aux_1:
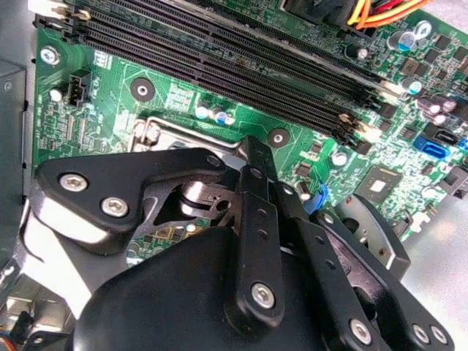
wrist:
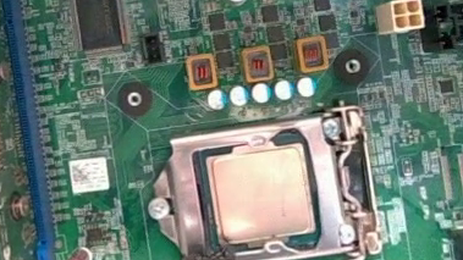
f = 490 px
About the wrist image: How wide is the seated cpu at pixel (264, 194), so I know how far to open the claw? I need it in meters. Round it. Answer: 0.03
